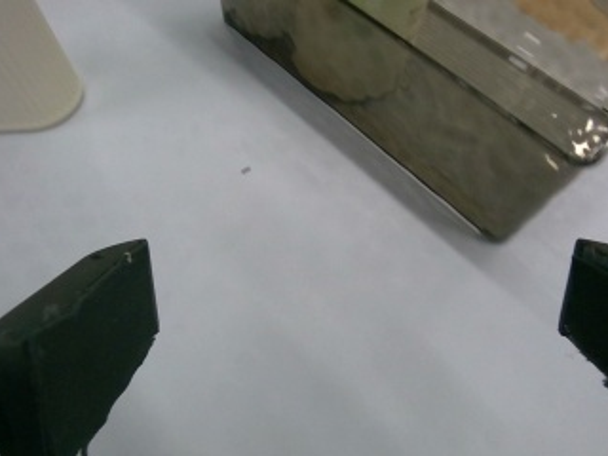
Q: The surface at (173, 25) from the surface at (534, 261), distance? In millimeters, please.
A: 293 millimeters
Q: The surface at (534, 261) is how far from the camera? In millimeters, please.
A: 225 millimeters
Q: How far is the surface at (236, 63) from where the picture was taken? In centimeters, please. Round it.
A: 29 centimeters
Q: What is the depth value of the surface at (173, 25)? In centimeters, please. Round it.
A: 31 centimeters
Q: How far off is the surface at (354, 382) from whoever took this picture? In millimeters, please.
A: 193 millimeters
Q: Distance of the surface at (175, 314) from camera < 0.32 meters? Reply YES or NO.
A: YES
